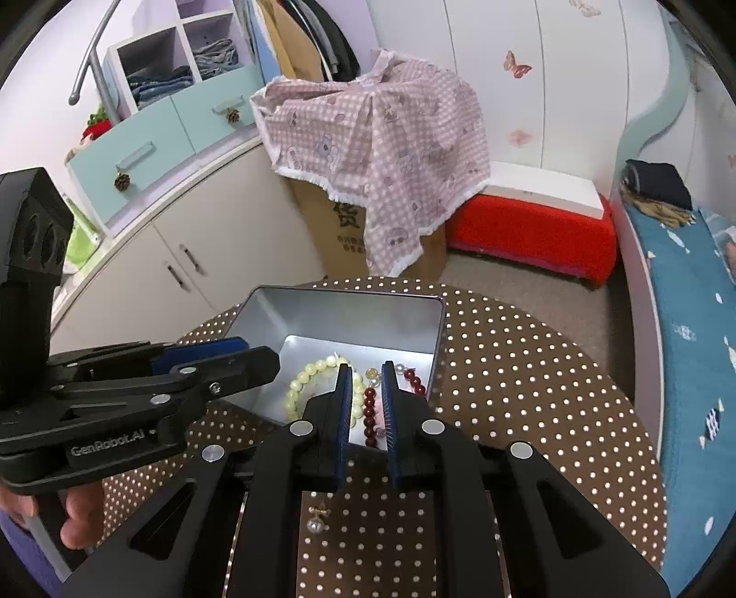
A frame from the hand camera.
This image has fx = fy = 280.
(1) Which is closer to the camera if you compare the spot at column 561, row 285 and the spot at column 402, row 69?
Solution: the spot at column 402, row 69
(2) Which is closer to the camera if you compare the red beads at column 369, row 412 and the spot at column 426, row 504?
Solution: the spot at column 426, row 504
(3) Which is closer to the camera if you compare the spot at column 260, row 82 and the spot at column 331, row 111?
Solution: the spot at column 331, row 111
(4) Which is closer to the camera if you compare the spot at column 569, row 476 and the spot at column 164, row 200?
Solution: the spot at column 569, row 476
